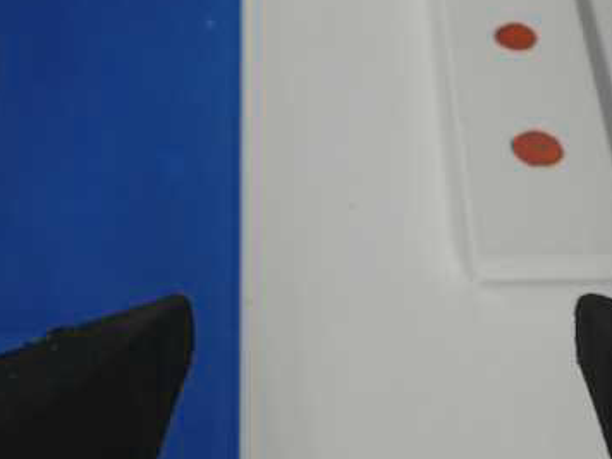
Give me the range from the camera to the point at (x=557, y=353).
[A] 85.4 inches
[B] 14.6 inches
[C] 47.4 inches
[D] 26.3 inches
[B]
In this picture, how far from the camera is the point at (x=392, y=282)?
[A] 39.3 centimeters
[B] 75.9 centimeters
[A]
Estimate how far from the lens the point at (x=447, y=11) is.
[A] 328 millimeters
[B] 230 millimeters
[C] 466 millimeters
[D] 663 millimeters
[C]
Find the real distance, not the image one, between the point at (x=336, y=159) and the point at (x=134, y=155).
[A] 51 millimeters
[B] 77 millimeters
[B]
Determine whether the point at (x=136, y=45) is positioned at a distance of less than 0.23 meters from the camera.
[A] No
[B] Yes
[A]
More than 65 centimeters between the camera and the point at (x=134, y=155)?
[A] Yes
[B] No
[B]
